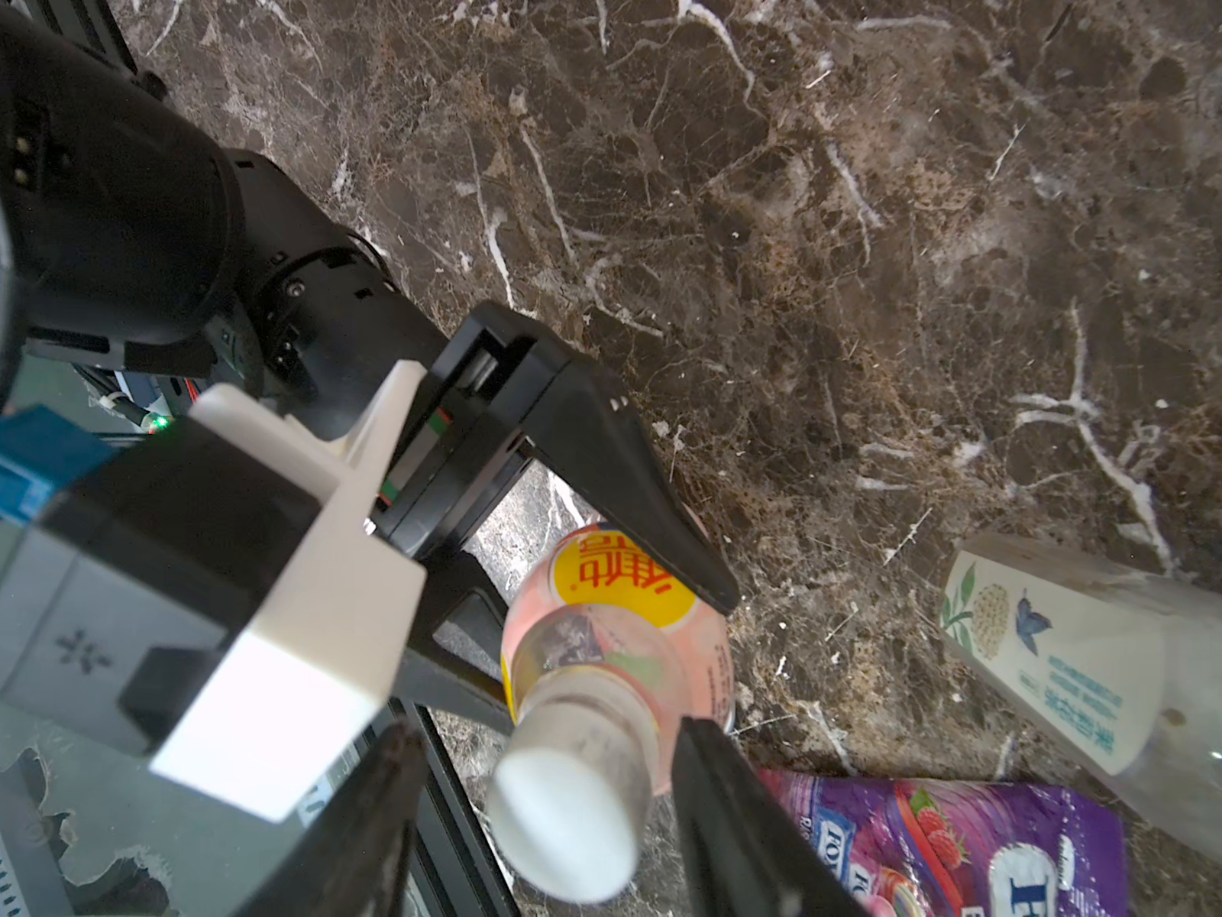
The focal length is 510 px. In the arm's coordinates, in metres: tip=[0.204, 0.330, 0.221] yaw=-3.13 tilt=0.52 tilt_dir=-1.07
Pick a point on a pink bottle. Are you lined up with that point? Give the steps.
Pink bottle: at (615, 651)
Spot straight below the gripper: (647, 546)
Error right in the picture ~ 0.008 m (as if seen from straight overhead; perspective puts the point's pixel left of the landing spot)
Error up in the picture ~ 0.007 m (as if seen from straight overhead; perspective puts the point's pixel below the landing spot)
Picture right, in the arm's axes = (cos(yaw), sin(yaw)) = (cos(-3.13), sin(-3.13)) = (-1.000, -0.012)
Picture up, in the arm's axes = (-sin(yaw), cos(yaw)) = (0.012, -1.000)
Move = error right * picture right + error up * picture up = 0.008 * (-1.000, -0.012) + 0.007 * (0.012, -1.000) = (-0.008, -0.007) m
Goal = tip + move = (0.204, 0.330) + (-0.008, -0.007) = (0.196, 0.323) m
Distance to move = sqrt((-0.008)**2 + (-0.007)**2) = 0.011 m
Lined up (within 0.02 m)? 0.011 < 0.02, so yes
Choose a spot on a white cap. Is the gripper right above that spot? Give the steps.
White cap: at (570, 794)
Spot straight below the gripper: (647, 546)
Error right in the picture ~ 0.003 m
Error up in the picture ~ -0.010 m
Picture right, in the arm's axes = (cos(yaw), sin(yaw)) = (cos(-3.13), sin(-3.13)) = (-1.000, -0.012)
Picture up, in the arm's axes = (-sin(yaw), cos(yaw)) = (0.012, -1.000)
Move = error right * picture right + error up * picture up = 0.003 * (-1.000, -0.012) + (-0.010) * (0.012, -1.000) = (-0.003, 0.010) m
Goal = tip + move = (0.204, 0.330) + (-0.003, 0.010) = (0.201, 0.340) m
Distance to move = sqrt((-0.003)**2 + 0.010**2) = 0.010 m
Lined up (within 0.02 m)? 0.010 < 0.02, so yes
